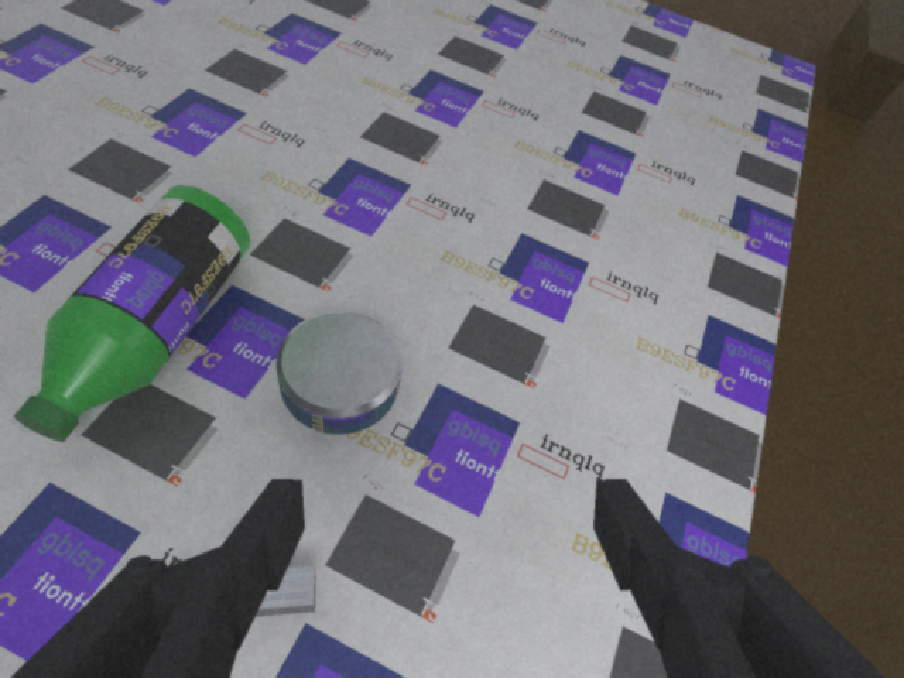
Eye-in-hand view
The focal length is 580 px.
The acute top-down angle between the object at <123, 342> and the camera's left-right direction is 72 degrees.
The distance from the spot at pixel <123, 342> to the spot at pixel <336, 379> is 129 mm.
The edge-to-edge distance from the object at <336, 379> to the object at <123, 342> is 63 mm.
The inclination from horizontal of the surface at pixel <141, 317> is 42 degrees.
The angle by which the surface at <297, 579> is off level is 0 degrees.
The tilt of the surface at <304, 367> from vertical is 90 degrees.
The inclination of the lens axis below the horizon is 55 degrees.
